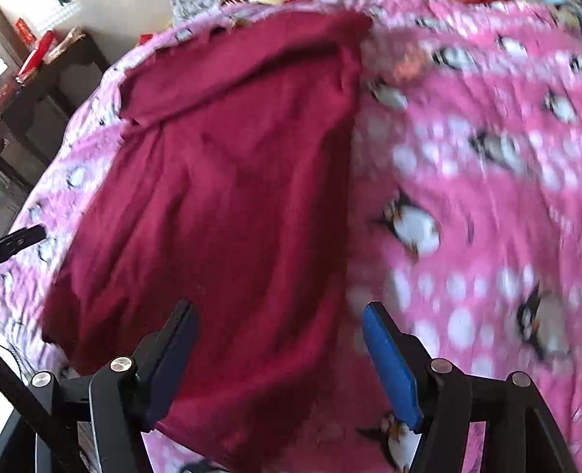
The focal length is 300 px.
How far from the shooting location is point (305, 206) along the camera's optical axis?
0.206m

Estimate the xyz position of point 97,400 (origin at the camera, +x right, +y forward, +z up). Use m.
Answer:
(-0.047, 0.053, -0.041)

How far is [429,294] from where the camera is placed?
0.531 feet

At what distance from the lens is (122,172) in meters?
0.333

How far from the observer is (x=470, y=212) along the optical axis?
0.564 feet

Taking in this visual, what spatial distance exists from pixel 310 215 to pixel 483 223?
11.9cm

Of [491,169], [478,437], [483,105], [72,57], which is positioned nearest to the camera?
[478,437]

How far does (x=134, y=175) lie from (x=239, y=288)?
0.224 metres

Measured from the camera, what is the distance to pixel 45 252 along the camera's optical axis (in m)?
0.333

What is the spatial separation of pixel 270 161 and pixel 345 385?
7.13 inches

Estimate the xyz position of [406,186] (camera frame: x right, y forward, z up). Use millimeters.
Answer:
(85, 205, 36)

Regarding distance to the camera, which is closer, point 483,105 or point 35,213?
point 483,105

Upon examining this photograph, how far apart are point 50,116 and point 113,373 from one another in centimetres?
279.6

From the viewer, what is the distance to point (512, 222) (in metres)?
0.153

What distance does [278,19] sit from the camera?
1.137 feet

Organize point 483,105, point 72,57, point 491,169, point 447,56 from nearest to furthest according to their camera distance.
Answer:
point 491,169
point 483,105
point 447,56
point 72,57

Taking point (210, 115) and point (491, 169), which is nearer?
point (491, 169)

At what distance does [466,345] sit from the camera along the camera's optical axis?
136mm

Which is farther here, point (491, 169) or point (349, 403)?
point (491, 169)

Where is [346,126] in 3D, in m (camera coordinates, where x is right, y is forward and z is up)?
(0.045, 0.223, 0.087)

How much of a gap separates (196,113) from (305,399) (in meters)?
0.324

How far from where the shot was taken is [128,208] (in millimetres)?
292

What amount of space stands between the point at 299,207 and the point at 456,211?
0.361 feet
